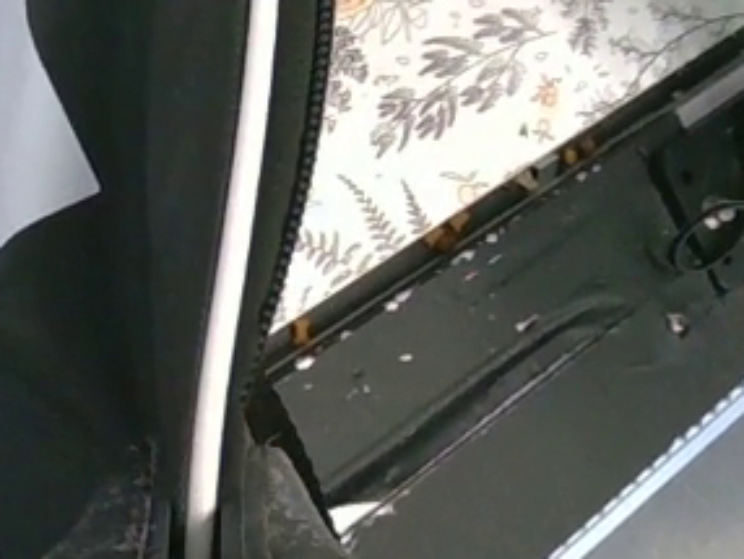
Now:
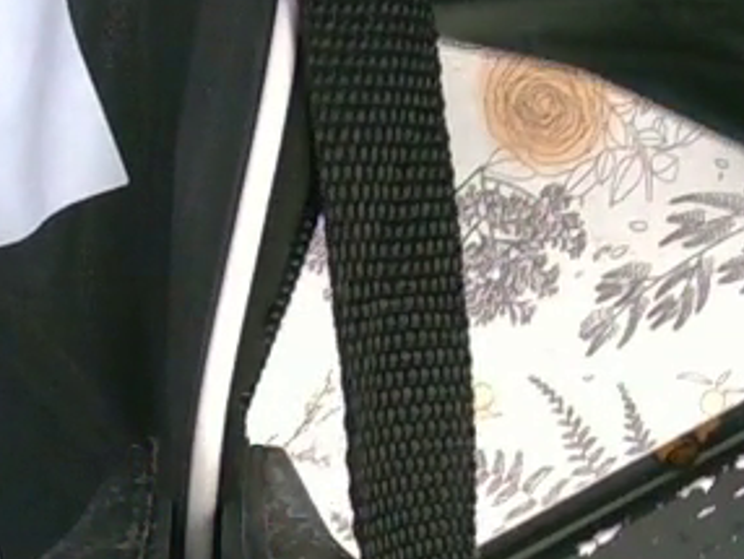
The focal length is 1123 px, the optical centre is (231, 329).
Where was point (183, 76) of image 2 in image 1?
moved
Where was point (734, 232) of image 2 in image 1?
[469, 67]
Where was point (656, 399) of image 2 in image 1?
[427, 191]
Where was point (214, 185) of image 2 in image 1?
moved
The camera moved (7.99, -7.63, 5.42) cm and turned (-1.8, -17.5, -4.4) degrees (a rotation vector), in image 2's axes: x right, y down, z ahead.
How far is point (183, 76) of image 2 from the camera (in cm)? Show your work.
In image 1: it moved, so can't triangulate
Estimated depth ≈ 14.1 cm
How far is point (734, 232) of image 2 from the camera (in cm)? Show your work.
In image 1: (469, 67)
Lens distortion: small
With the camera's turn undone = (469, 67) rotated by (1.8, 17.5, 4.4) degrees = (894, 29)
Parallax in y = 29 − 232 = -203 px
Pixels from centre = 29 − 329 = -300 px
Depth = (focal length × move down − pixels from centre × move ahead) / parallax = (1123 × (-7.63) − (-300) × 5.42) / (-203) = (-8568.49 − (-1626)) / (-203) = -6942.49 / (-203) = 34.2 cm
